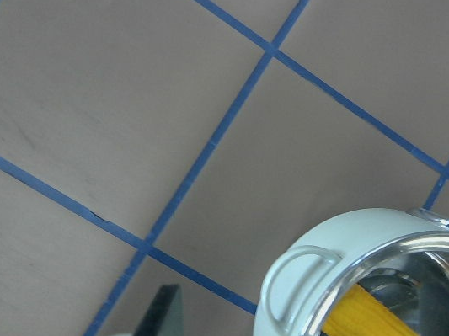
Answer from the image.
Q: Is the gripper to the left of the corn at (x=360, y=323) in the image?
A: yes
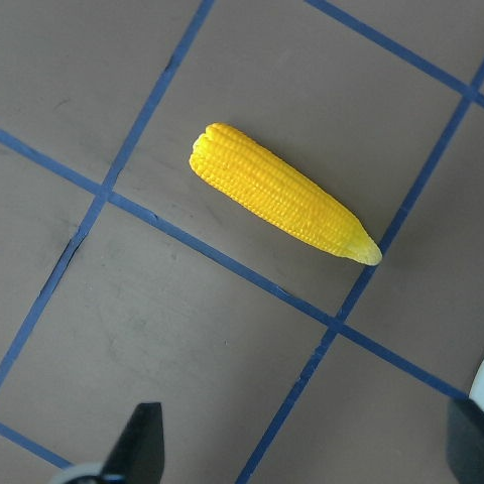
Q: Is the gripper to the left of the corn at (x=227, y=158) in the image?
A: no
